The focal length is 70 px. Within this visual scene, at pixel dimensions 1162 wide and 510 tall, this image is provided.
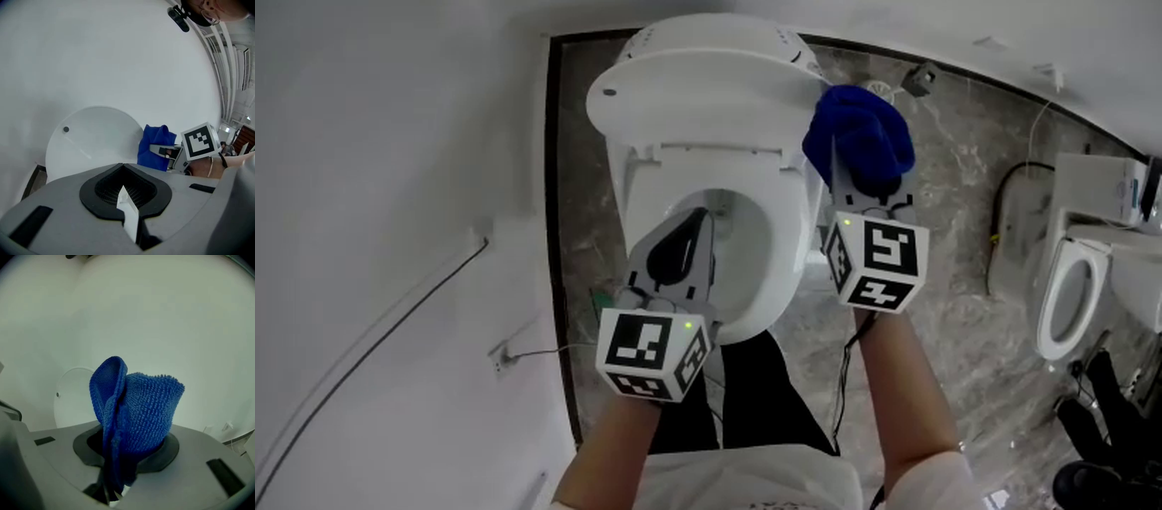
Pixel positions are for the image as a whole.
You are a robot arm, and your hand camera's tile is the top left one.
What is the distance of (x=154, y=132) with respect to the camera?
25.1 centimetres

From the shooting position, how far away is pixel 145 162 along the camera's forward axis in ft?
0.813

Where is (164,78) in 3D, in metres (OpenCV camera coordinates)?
(0.297, -0.373, 0.497)

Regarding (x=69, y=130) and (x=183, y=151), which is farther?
(x=69, y=130)

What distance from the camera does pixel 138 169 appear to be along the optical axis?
89mm

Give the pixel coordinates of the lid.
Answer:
(93, 141)

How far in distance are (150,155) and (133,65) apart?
507mm

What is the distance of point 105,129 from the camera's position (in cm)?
25.0

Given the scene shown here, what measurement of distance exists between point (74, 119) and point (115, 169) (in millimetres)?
194

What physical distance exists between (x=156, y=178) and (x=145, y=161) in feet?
0.649

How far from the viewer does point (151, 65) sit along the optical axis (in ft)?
1.450

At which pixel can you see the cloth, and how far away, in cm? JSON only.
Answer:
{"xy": [152, 158], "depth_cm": 23.9}

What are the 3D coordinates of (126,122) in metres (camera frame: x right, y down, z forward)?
(-0.003, -0.019, 0.270)

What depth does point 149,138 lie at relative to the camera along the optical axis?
258 mm

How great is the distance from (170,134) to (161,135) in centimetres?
3.6

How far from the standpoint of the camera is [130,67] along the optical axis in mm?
386

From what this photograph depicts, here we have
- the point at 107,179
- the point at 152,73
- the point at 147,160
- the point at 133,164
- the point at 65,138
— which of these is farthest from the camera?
the point at 152,73

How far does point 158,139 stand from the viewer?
23.4 cm

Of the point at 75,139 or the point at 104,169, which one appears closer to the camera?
the point at 104,169
